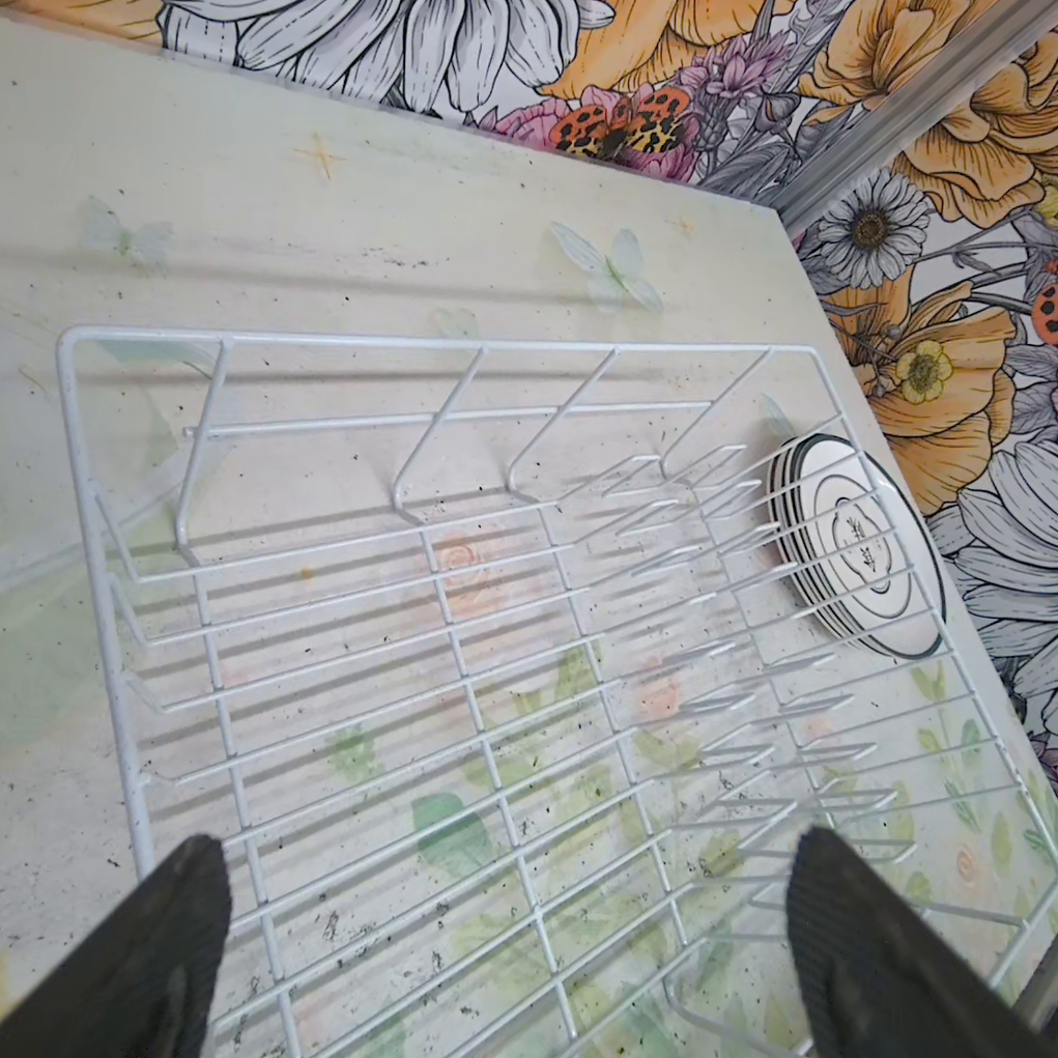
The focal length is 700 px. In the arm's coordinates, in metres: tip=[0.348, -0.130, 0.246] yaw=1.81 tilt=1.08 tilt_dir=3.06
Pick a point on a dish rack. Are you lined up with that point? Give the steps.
Dish rack: at (480, 676)
Going straight down, the gripper lands at: (189, 907)
Error right in the image ≈ 0.110 m
Error up in the image ≈ 0.092 m
Image right, in the arm's axes = (cos(yaw), sin(yaw)) = (cos(1.81), sin(1.81)) = (-0.237, 0.972)
Image up, in the arm's axes = (-sin(yaw), cos(yaw)) = (-0.972, -0.237)
Move = error right * image right + error up * image up = 0.110 * (-0.237, 0.972) + 0.092 * (-0.972, -0.237) = (-0.115, 0.085) m
Target = tip + move = (0.348, -0.130) + (-0.115, 0.085) = (0.233, -0.045) m
Length of the move = sqrt((-0.115)^2 + 0.085^2) = 0.143 m
Lined up (within 0.02 m)? 0.143 >= 0.02, so no
